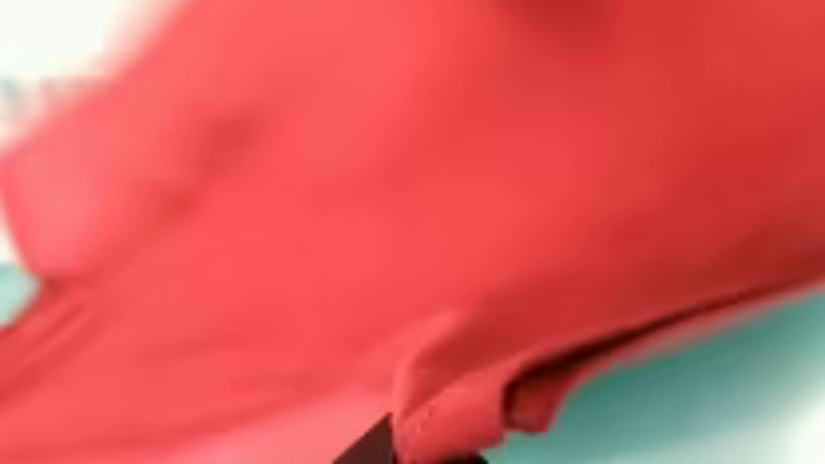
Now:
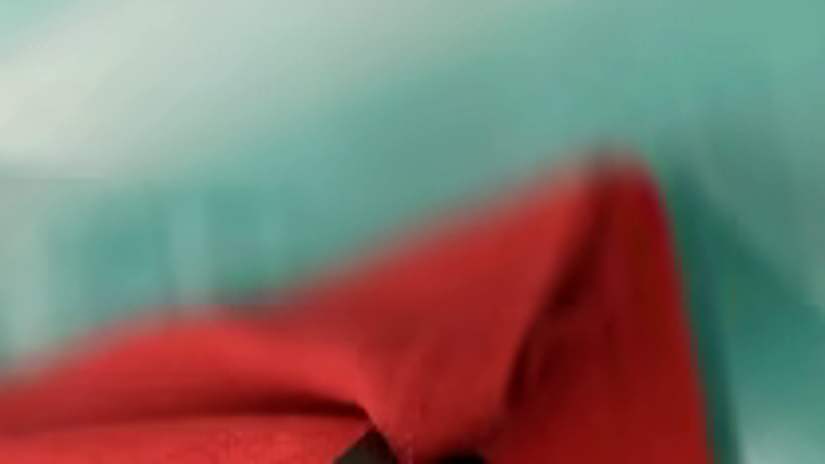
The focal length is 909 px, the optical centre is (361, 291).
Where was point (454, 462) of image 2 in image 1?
on the gripper
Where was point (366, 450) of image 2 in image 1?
on the gripper
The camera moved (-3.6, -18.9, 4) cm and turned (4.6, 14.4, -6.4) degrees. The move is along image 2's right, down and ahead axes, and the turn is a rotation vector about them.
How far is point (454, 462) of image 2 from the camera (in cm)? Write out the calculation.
Match in image 1: it moves with the camera, so can't triangulate
Depth ~ 16.5 cm
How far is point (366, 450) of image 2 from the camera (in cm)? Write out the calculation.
Match in image 1: it moves with the camera, so can't triangulate
Depth ~ 17.3 cm
